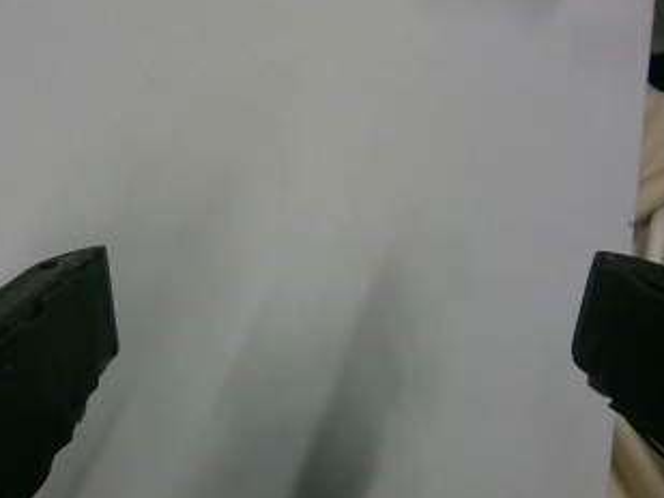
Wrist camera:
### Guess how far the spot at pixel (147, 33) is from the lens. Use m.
Depth: 0.192 meters.

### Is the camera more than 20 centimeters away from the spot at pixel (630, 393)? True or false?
false

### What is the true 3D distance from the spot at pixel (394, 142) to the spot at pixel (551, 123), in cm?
Best guess: 7.8 centimeters.

